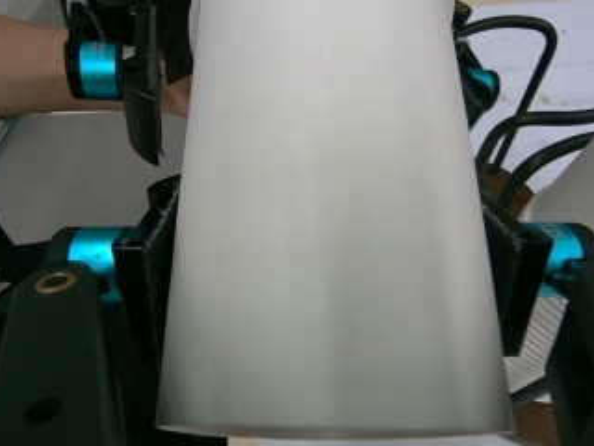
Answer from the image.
how about the spot at x=327, y=355, is it farther than 4 cm from the camera yes
What's the range from the camera to the spot at x=117, y=287, in cm? 8.0 cm
What depth would a depth sensor at the camera report for the spot at x=227, y=201, in cm? 7.6 cm
What's the as-the-crow-flies distance from the spot at x=446, y=261 to the spot at x=227, y=201, in cm? 4.1 cm
From where this photo was taken, how far away is the spot at x=346, y=218, in cm? 7.2 cm
How far is the spot at x=249, y=186 from me, looking through this camera, in cm? 7.5 cm
